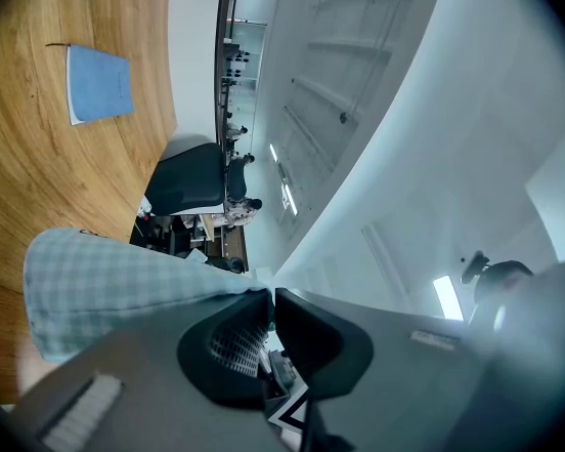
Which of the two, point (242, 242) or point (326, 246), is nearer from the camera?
point (326, 246)

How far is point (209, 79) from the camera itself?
47.3cm

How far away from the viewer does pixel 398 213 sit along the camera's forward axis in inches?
89.95

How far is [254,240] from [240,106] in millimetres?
4995

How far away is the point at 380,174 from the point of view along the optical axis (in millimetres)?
1660

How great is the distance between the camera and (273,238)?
15.844 feet

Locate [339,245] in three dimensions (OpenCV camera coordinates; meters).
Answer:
(1.313, 0.461, 3.499)

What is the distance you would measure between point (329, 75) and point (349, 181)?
342.4cm

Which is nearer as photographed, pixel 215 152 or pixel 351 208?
pixel 215 152

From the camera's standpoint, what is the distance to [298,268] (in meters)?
4.28

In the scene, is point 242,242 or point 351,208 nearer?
point 351,208

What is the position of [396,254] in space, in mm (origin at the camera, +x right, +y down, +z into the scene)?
(1949, 524, 2345)

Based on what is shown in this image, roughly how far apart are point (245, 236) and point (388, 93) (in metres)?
4.45

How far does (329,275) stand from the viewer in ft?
13.42

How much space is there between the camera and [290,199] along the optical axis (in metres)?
4.70

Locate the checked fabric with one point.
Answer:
[109, 295]

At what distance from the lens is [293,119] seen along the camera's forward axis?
4558mm

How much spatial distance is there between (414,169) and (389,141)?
94.5 cm
